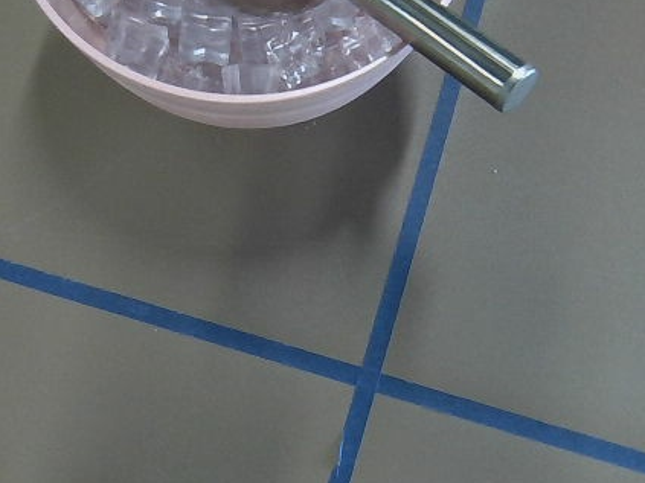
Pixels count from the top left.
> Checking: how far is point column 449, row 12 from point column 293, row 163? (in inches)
Approx. 4.9 inches
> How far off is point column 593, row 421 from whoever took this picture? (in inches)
Approx. 13.7 inches
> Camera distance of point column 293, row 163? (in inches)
Approx. 14.7 inches
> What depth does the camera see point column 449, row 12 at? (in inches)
Approx. 10.8 inches
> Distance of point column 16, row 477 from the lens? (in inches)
Approx. 12.8 inches
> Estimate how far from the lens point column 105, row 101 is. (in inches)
Approx. 14.8 inches
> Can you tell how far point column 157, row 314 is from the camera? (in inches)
Approx. 13.7 inches
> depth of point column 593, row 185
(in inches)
Approx. 14.9 inches
